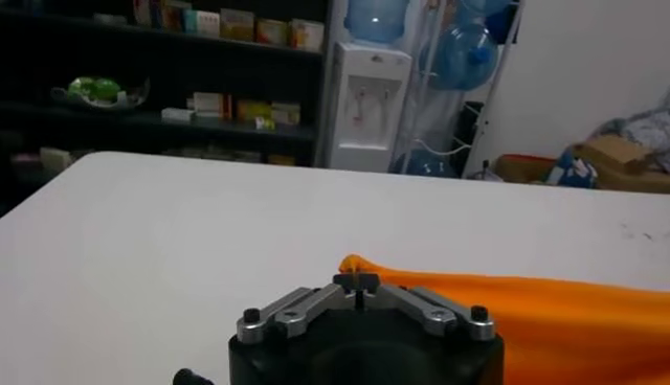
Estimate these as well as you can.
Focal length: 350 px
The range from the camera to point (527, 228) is 0.49 metres.
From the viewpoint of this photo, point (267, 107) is 1.72 metres away.
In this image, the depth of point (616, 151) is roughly 1.92 metres.
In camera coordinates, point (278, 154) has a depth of 1.91 metres.
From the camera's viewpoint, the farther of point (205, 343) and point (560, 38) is point (560, 38).
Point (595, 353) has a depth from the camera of 0.26 metres.
